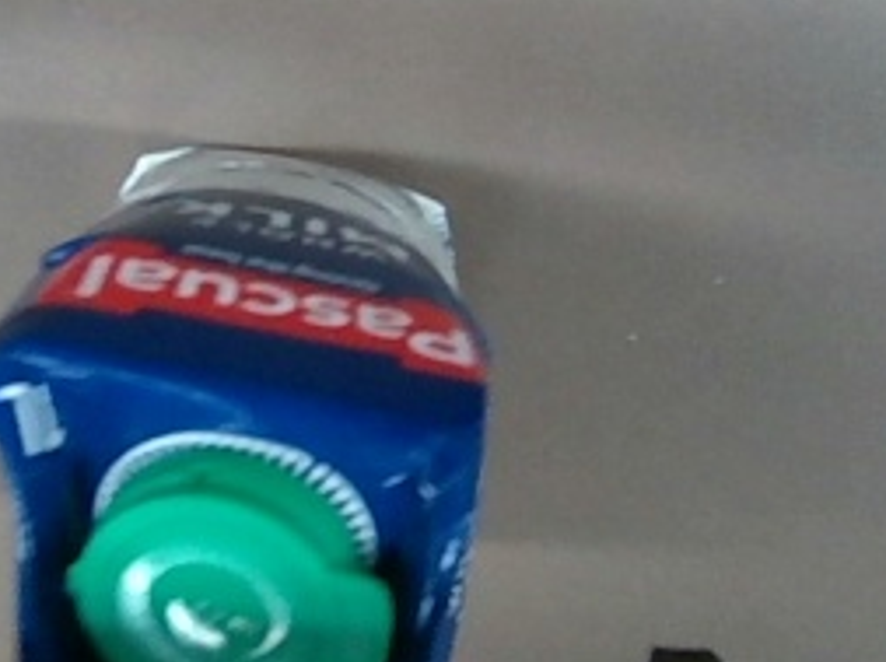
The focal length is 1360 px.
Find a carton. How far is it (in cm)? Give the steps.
Pixel: (250, 411)
Endpoints: (20, 557), (456, 622)
Apparent size = sqrt((456 - 20)^2 + (622 - 557)^2) = 441 px
Real size ≈ 5.0 cm
Depth = focal length * real size / apparent size = 1360 * 5.0 / 441 = 15.4 cm
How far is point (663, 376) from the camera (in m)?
0.344
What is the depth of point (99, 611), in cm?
14.8
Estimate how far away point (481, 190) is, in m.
0.334
